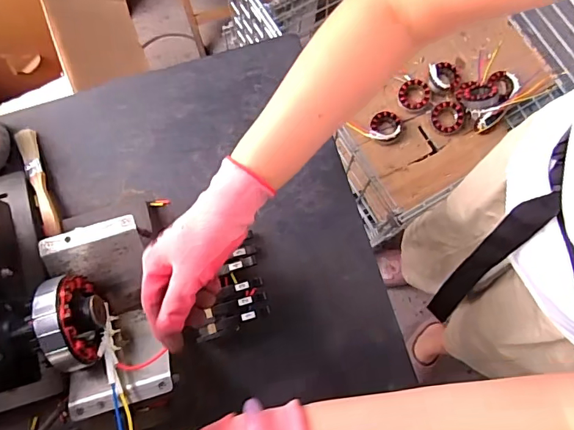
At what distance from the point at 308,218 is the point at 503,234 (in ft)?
0.693

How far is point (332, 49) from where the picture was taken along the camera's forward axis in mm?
347

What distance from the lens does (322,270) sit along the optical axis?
50.8 cm

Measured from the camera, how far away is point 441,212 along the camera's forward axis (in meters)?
0.752

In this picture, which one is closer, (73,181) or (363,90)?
(363,90)

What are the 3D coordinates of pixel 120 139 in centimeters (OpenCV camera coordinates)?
(-20.3, -9.2, 54.7)

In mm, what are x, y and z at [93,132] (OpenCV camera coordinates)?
(-239, -102, 550)

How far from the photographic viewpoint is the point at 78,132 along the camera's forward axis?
1.810ft

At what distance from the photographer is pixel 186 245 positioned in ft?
1.133

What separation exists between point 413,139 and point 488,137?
205mm

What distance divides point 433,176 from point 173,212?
2.841 ft

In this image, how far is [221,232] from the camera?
34.8 cm

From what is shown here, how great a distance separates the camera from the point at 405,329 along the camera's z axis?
1285 mm

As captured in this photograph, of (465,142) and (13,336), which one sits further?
(465,142)

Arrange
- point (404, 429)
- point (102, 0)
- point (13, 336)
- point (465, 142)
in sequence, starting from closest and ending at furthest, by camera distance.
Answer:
point (404, 429) → point (13, 336) → point (102, 0) → point (465, 142)

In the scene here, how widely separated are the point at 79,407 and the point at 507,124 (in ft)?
4.029

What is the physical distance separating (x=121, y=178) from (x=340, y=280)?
0.287 meters

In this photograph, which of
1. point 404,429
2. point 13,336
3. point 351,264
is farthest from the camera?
point 351,264

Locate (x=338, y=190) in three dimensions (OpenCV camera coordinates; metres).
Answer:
(0.061, -0.029, 0.530)

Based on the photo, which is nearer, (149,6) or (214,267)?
(214,267)

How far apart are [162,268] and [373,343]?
25.7 cm

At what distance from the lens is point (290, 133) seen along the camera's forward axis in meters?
0.357

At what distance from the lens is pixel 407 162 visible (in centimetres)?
121.9
